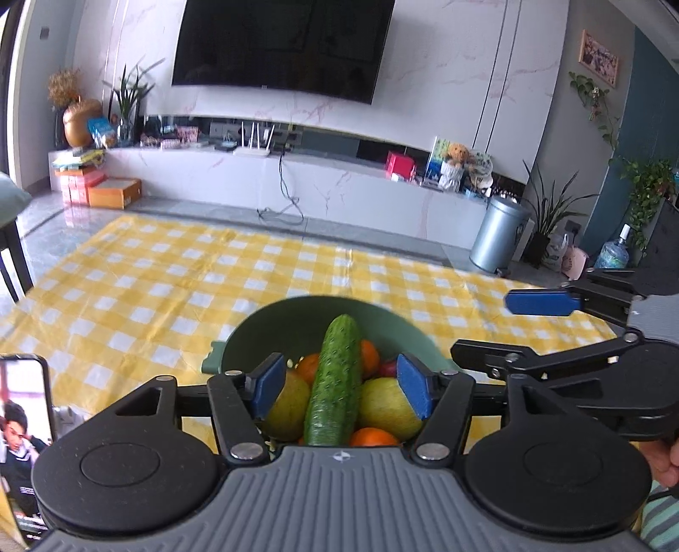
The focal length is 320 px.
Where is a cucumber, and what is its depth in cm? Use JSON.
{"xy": [335, 392], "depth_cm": 22.7}
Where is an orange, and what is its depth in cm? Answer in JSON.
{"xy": [368, 435], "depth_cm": 21.2}
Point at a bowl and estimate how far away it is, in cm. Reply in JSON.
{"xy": [291, 326], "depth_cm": 31.3}
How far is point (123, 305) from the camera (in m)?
0.35
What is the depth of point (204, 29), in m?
1.24
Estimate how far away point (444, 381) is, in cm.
10.3
